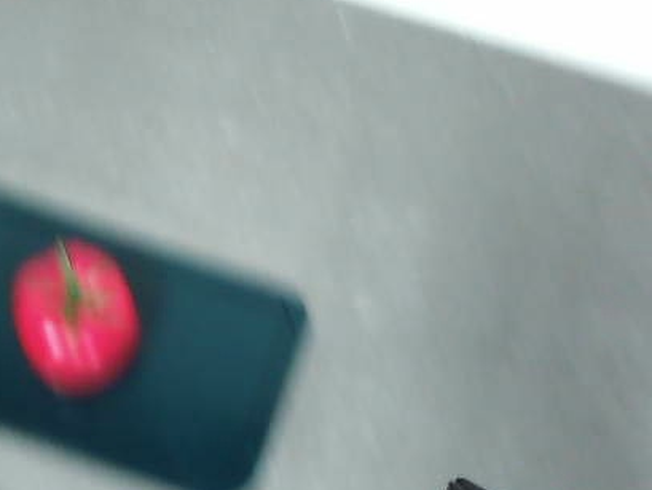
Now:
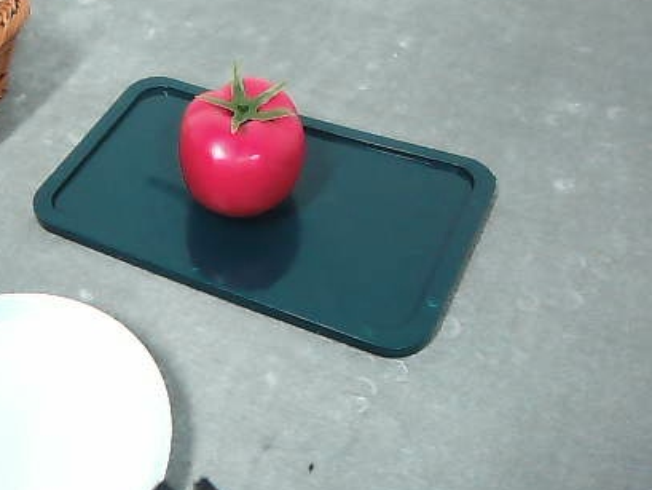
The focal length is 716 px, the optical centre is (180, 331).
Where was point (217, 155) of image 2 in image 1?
[52, 342]
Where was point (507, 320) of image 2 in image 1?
[313, 460]
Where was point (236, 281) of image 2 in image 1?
[81, 439]
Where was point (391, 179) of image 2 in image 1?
[218, 309]
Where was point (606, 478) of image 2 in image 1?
out of view
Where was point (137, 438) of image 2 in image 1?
out of view
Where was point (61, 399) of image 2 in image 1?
out of view
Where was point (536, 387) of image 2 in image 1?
out of view
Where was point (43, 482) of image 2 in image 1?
out of view
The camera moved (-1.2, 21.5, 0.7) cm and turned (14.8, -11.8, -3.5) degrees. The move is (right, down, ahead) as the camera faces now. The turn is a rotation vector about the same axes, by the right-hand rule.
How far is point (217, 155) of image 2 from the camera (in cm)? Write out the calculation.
Match in image 1: (52, 342)
Lens distortion: small
Without the rotation = (52, 342) rotated by (-14.8, 11.8, 3.5) degrees = (193, 527)
Parallax in y = 527 - 155 = 372 px
Pixels from centre = 527 - 331 = 196 px
Depth = (focal length · move down - pixels from centre · move ahead) / parallax = (716 · 21.5 - 196 · 0.7) / 372 = (15394 - 137.2) / 372 = 15256.8 / 372 = 41.0 cm
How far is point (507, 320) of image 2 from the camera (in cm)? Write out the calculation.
Match in image 1: (313, 460)
Lens distortion: small
Without the rotation = (313, 460) rotated by (-14.8, 11.8, 3.5) degrees = (479, 696)
Parallax in y = 696 - 320 = 376 px
Pixels from centre = 696 - 331 = 365 px
Depth = (focal length · move down - pixels from centre · move ahead) / parallax = (716 · 21.5 - 365 · 0.7) / 376 = (15394 - 255.5) / 376 = 15138.5 / 376 = 40.3 cm
